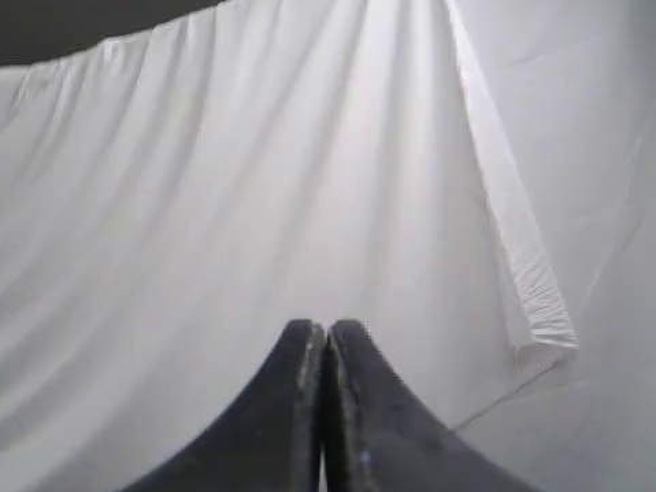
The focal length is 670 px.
Please compare the surface at (240, 439) and the surface at (604, 228) and say which is nearer to the camera.
Answer:
It looks like the surface at (240, 439) is nearer.
In three-dimensional space, how far apart are the surface at (296, 106) and the surface at (553, 428) (meters)?
Answer:
Roughly 0.672 metres in a straight line.
Determine whether the surface at (577, 224) is positioned at a distance of less than 0.8 metres from the camera. Return a boolean.
Answer:
False
is the surface at (154, 461) further away than 0.9 metres from cam
Return a boolean.
Answer:
True
As seen in the photo, which lies farther from the camera: the surface at (553, 428) or the surface at (22, 165)?
Answer:
The surface at (22, 165), it's more distant.
Estimate how far from the lens the surface at (296, 106) is. I need it in meters.
Answer:
Maybe 1.144 metres.
How far is the surface at (604, 228) away from the surface at (154, 461) (meters)?
Answer:
I get 0.882 metres.
Estimate the true distance between the surface at (240, 439) and the surface at (577, 224). I need it in meters.
Answer:
Around 1.046 metres.
